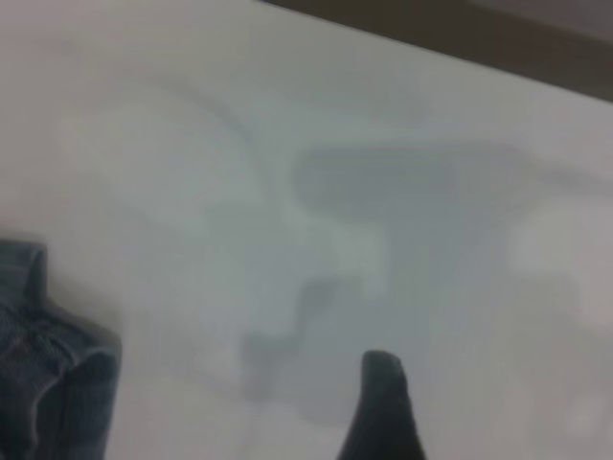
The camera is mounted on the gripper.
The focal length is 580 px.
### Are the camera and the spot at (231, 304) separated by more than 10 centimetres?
Yes.

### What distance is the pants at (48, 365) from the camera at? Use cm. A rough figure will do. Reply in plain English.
24 centimetres from the camera.

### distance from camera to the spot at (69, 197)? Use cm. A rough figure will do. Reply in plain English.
Looks like 25 centimetres.

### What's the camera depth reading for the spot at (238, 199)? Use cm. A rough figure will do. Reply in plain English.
I'd say 25 centimetres.

